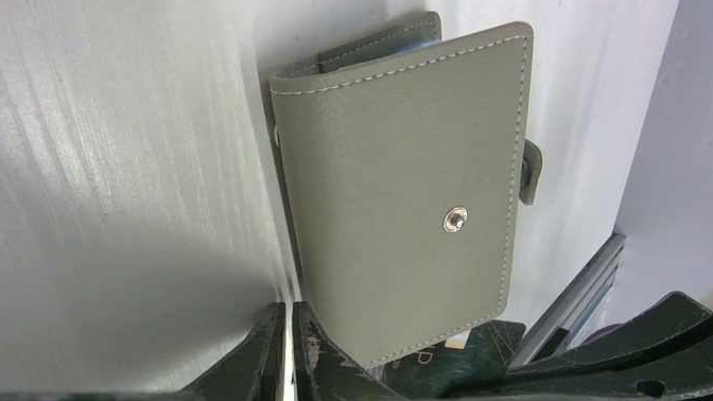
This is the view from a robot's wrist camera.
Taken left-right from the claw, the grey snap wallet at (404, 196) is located 3 centimeters right.
